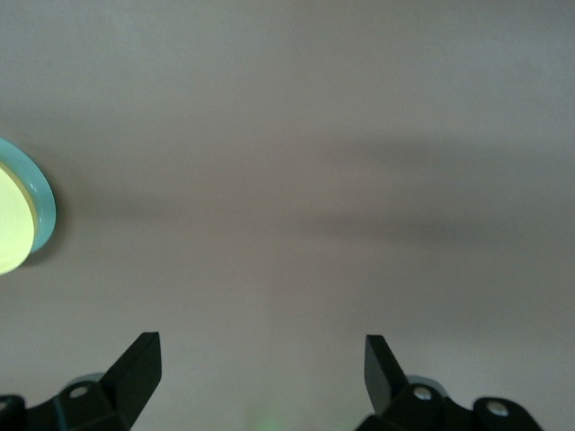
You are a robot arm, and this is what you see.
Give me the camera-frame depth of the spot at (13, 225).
Approximately 428 mm.
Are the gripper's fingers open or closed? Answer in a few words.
They are open
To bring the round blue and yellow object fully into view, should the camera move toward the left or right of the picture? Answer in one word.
Left
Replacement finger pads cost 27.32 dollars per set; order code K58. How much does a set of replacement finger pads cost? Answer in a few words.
27.32 dollars
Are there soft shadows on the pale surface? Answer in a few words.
Yes, there are
